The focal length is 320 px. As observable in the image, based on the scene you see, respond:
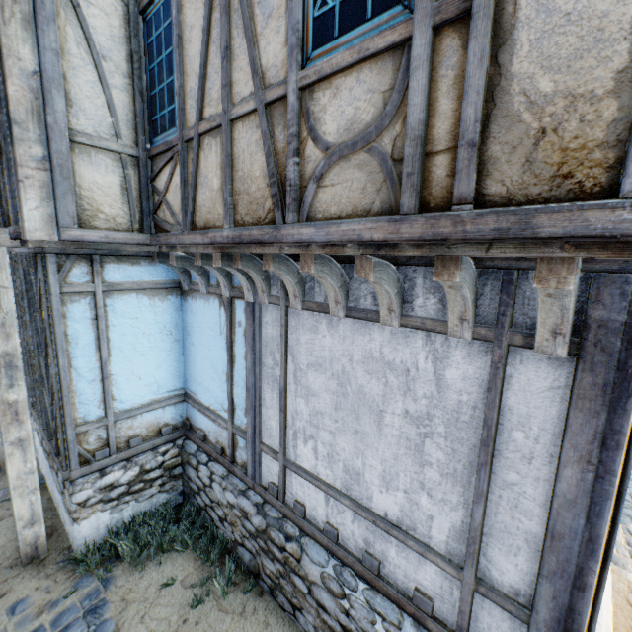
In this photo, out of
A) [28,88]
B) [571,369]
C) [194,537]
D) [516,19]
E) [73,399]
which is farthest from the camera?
[194,537]

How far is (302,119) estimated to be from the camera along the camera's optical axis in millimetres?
2102

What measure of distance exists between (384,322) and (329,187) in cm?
108

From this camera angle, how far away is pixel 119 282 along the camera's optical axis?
4191 mm

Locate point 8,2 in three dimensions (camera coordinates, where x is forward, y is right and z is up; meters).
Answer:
(2.75, -2.68, 2.73)

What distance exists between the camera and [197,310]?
454 centimetres

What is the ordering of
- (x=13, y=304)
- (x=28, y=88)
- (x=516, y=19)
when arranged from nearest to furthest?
(x=516, y=19) → (x=28, y=88) → (x=13, y=304)

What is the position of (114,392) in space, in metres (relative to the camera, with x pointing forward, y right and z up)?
(4.32, -2.76, -1.05)

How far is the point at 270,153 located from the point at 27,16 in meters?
2.78

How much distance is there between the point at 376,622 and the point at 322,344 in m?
2.39

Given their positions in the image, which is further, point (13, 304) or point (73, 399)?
point (73, 399)

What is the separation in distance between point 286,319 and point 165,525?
143 inches

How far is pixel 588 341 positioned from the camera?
168cm

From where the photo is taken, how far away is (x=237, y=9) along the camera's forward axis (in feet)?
7.88

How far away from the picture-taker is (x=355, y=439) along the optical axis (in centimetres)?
286

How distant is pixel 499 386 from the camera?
1991 millimetres

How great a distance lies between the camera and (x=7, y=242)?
344 cm

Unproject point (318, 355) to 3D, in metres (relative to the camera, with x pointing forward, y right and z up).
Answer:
(3.05, 0.02, -0.39)

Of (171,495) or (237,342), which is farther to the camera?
(171,495)

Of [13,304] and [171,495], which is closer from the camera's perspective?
[13,304]

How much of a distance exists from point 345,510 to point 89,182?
423 centimetres

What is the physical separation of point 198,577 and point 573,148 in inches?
209

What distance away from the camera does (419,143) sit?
1.57 meters
